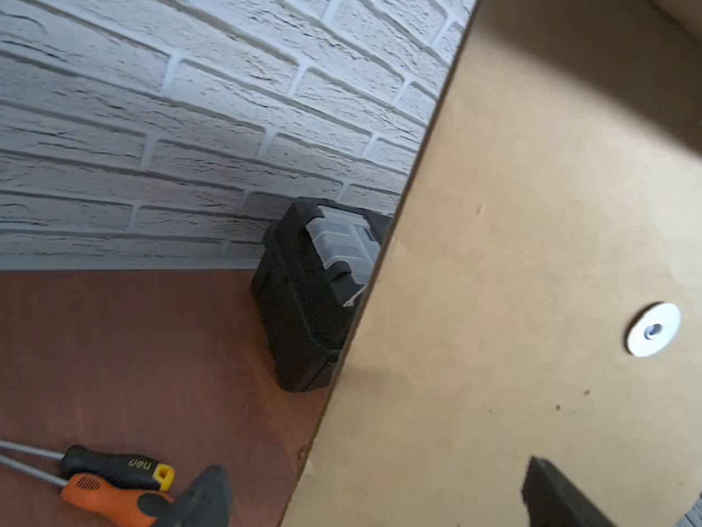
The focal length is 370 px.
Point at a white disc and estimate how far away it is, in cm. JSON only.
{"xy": [655, 328], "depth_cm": 16.4}
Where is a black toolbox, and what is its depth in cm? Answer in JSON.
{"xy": [322, 244], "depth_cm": 44.6}
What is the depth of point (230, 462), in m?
0.390
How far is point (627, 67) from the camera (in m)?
0.104
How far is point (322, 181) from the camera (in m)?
0.613
